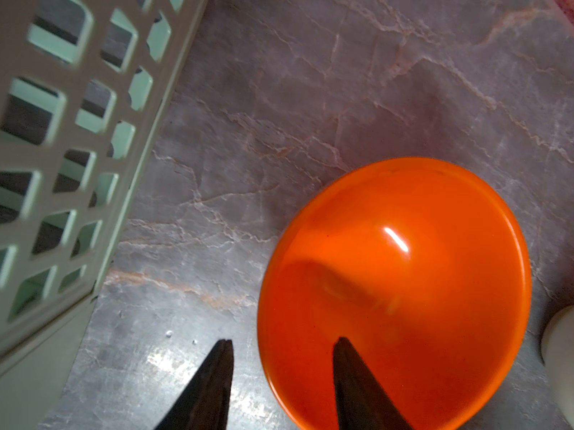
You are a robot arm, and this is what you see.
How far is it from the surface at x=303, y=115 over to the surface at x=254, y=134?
In the real scene, the surface at x=303, y=115 and the surface at x=254, y=134 are separated by 1.1 in, point to point.

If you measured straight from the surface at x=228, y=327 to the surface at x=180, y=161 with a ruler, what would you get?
The distance separating the surface at x=228, y=327 and the surface at x=180, y=161 is roughly 3.7 in.

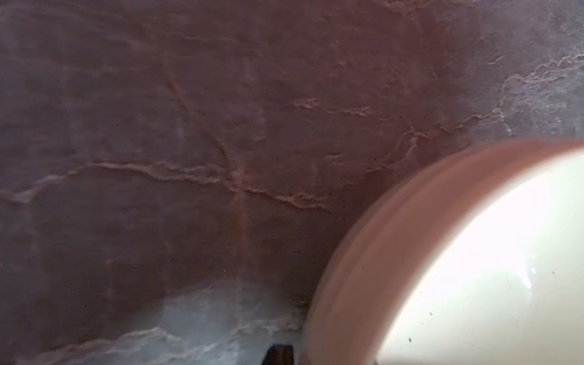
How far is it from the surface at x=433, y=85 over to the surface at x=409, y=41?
In the real scene, the surface at x=433, y=85 and the surface at x=409, y=41 are separated by 0.8 in, point to point.

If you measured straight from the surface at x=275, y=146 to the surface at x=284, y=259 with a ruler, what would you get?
The distance separating the surface at x=275, y=146 and the surface at x=284, y=259 is roughly 1.3 in.

